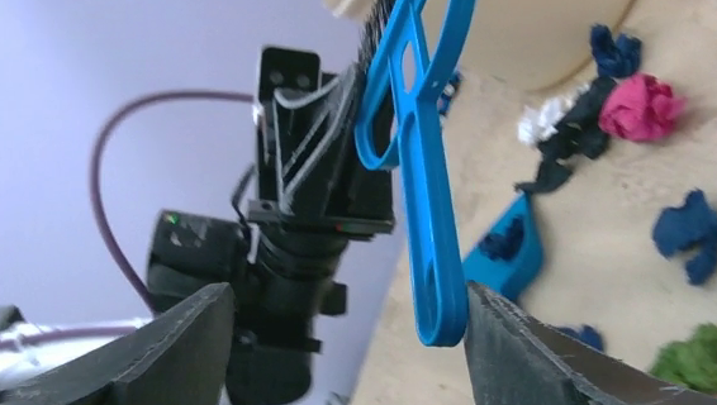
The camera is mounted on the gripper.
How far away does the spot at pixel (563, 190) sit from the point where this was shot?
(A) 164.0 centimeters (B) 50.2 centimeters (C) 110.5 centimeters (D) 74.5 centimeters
(B)
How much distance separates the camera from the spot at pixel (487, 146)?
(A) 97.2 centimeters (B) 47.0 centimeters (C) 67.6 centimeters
(C)
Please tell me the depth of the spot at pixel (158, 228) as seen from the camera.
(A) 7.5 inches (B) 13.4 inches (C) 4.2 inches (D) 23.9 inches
(B)
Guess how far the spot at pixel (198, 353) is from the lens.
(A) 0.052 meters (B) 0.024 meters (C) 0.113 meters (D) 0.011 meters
(C)
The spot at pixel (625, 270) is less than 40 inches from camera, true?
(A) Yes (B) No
(A)
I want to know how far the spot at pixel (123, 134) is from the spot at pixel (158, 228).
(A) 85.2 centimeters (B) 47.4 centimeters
(B)
